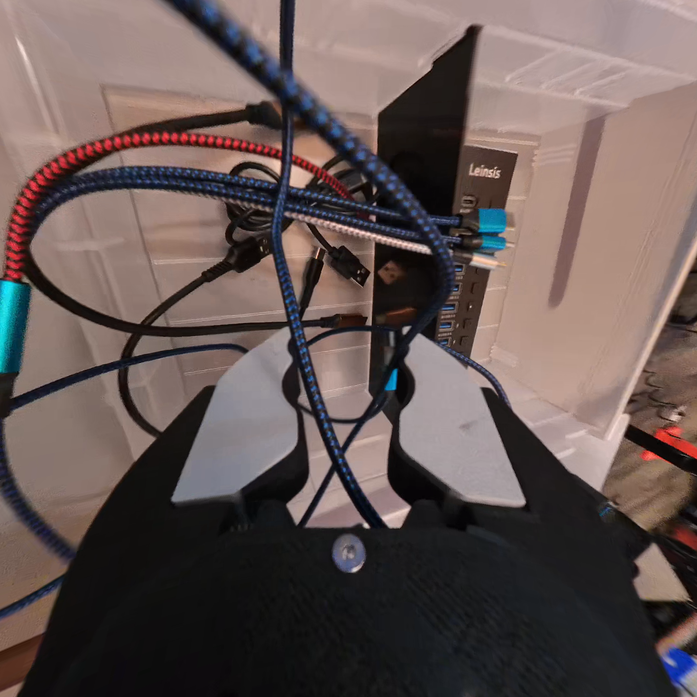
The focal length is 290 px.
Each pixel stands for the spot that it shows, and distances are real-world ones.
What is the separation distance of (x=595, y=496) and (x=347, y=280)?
42.5 centimetres

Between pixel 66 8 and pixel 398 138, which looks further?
pixel 398 138

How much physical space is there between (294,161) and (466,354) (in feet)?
0.598

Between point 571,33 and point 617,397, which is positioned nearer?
point 571,33

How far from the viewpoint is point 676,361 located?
196.1 centimetres

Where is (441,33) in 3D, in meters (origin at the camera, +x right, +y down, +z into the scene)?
(0.033, -0.111, 0.103)

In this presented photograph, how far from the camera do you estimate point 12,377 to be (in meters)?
0.083

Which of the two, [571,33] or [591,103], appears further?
[591,103]

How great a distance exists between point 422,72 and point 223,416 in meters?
0.158

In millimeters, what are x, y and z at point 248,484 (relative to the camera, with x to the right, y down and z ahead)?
(-22, 30, 64)

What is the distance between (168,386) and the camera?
18.5 centimetres

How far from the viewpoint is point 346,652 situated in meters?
0.040

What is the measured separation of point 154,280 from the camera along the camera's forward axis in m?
0.161

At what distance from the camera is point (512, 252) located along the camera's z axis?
0.242 m

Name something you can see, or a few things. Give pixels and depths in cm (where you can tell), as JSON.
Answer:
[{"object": "black multi-port hub", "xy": [433, 170], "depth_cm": 12.8}, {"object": "clear bin", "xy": [622, 226]}, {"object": "blue braided cable", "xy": [301, 358]}]

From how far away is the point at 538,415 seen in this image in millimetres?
223

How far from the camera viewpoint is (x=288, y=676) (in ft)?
0.125

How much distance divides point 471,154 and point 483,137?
0.041 metres
